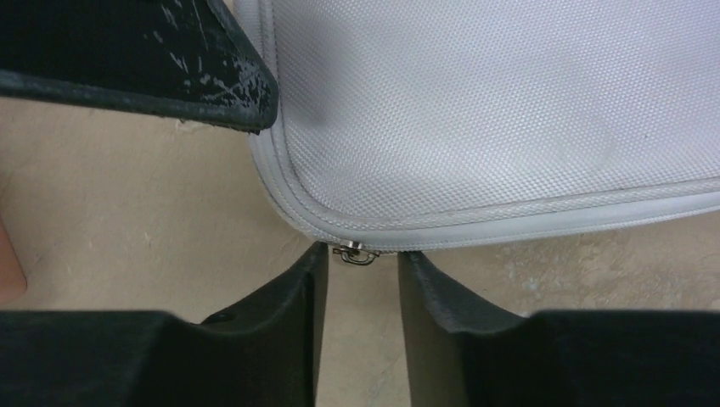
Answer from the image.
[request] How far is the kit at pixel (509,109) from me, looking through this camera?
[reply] roughly 0.130 m
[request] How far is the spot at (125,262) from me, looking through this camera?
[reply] roughly 0.207 m
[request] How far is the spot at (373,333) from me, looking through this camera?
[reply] roughly 0.206 m
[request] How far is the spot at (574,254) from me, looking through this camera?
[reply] roughly 0.217 m
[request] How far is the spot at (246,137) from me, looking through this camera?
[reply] roughly 0.222 m
